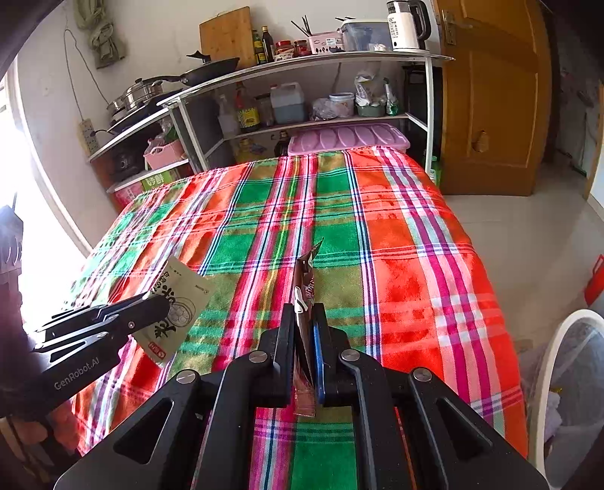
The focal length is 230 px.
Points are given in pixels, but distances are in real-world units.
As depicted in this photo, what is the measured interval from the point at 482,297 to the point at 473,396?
0.079 meters

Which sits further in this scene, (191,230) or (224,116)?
(224,116)

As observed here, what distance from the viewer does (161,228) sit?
0.981 ft

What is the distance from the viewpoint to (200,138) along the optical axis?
0.881 m

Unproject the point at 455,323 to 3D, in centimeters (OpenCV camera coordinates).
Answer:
(10.9, 4.9, 13.2)

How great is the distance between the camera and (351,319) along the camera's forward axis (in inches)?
6.09

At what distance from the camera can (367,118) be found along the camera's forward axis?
3.120 feet

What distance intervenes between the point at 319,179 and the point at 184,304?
23.2cm

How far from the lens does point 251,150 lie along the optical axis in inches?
46.06

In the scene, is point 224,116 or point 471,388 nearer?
point 471,388

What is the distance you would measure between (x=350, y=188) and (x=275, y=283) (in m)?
0.156

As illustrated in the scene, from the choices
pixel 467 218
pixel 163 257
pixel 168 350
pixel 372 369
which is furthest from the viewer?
pixel 467 218

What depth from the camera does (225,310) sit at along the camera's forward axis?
182mm

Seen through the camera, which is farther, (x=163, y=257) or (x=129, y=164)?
(x=129, y=164)

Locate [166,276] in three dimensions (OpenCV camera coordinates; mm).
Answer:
(-104, 17, 160)

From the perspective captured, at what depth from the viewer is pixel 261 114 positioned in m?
1.021

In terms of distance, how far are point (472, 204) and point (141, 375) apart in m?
1.362

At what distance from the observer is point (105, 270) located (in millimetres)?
261

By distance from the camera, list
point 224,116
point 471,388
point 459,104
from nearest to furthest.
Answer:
point 471,388 < point 459,104 < point 224,116

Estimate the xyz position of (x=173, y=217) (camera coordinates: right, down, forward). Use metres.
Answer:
(-0.190, -0.055, 0.311)

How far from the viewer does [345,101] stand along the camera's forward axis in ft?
3.019

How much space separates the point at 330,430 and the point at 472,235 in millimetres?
1051

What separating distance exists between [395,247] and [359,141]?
86.2cm
